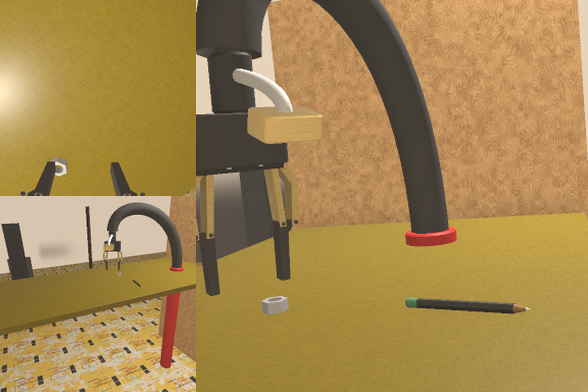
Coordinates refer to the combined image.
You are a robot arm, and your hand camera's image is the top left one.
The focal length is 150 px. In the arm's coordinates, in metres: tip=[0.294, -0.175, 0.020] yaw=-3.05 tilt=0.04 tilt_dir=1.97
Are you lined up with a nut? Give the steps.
Nut: pixel (62, 163)
Spot straight below the gripper: (82, 150)
Error right in the picture ~ -0.031 m
Error up in the picture ~ -0.016 m
Picture right, in the arm's axes = (cos(yaw), sin(yaw)) = (cos(-3.05), sin(-3.05)) = (-0.996, -0.091)
Picture up, in the arm's axes = (-sin(yaw), cos(yaw)) = (0.091, -0.996)
Move = error right * picture right + error up * picture up = -0.031 * (-0.996, -0.091) + (-0.016) * (0.091, -0.996) = (0.029, 0.019) m
Goal = tip + move = (0.294, -0.175) + (0.029, 0.019) = (0.323, -0.156) m
Distance to move = sqrt(0.029**2 + 0.019**2) = 0.035 m
Lined up (within 0.02 m)? 0.035 >= 0.02, so no
